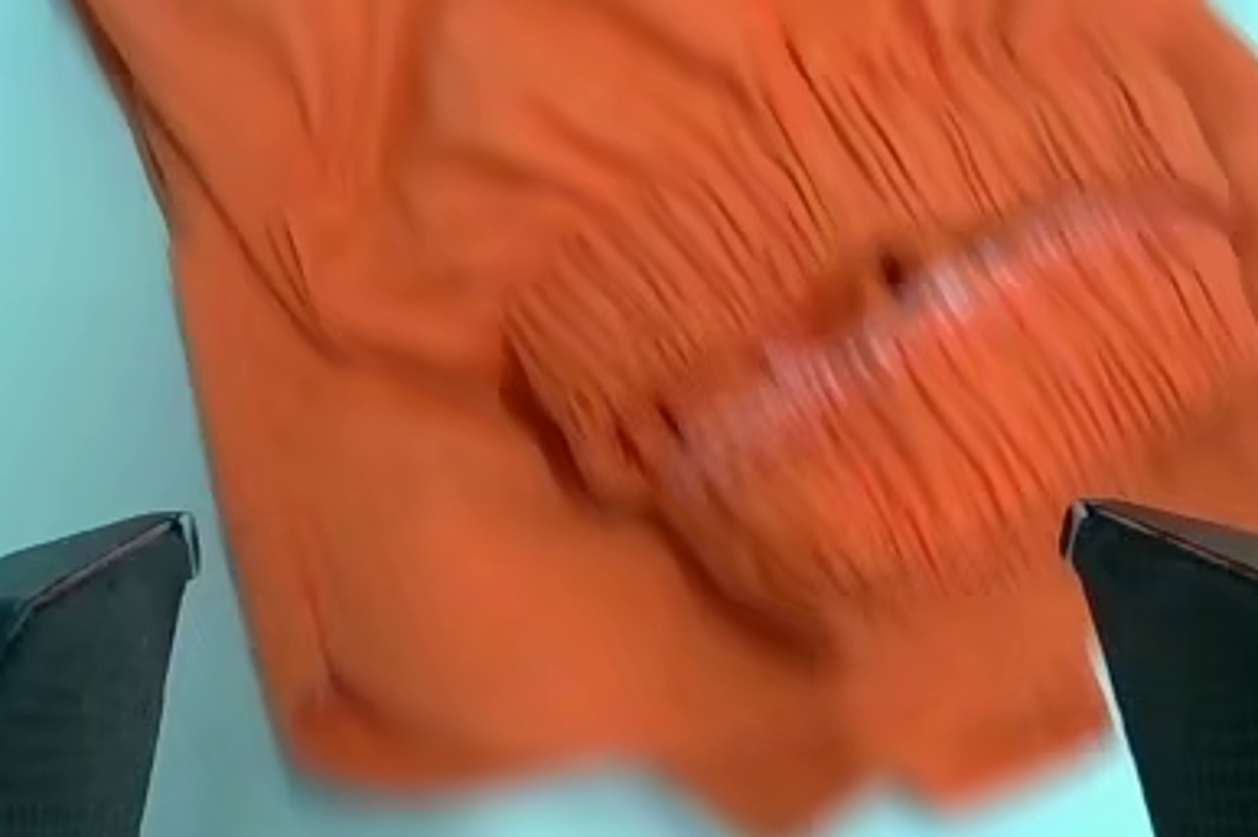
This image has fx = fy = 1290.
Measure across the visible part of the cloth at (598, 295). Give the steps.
Physical span ≈ 16.8 cm
Opposite edges: (209, 442), (1246, 51)
Apparent span = √((1246 - 209)² + (442 - 51)²) = 1108 px
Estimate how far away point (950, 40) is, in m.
0.187
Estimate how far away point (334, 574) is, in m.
0.174
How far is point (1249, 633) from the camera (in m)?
0.078
